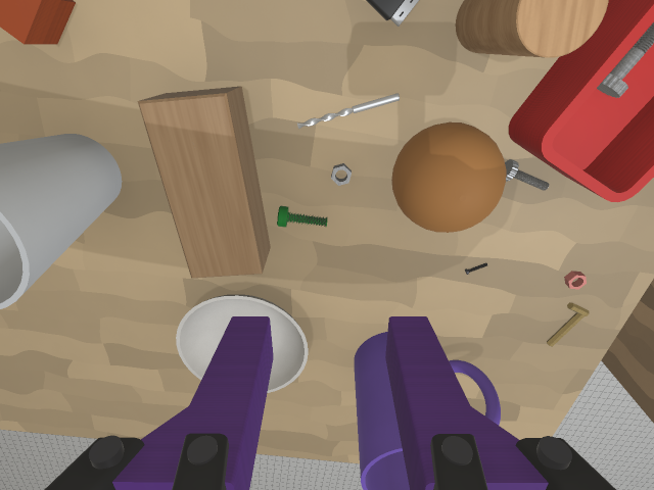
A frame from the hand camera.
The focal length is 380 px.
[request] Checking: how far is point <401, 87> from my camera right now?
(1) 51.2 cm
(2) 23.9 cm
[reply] (2)
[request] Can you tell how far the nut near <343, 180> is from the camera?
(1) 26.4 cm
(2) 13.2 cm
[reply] (1)
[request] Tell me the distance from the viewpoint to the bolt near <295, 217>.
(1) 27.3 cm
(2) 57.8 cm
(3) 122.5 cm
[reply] (1)
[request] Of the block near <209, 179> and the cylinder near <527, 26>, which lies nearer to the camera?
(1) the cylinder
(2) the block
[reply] (1)
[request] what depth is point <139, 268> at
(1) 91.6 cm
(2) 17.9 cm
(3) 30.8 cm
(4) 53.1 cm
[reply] (3)
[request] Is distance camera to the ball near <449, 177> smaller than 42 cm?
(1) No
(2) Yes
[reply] (2)
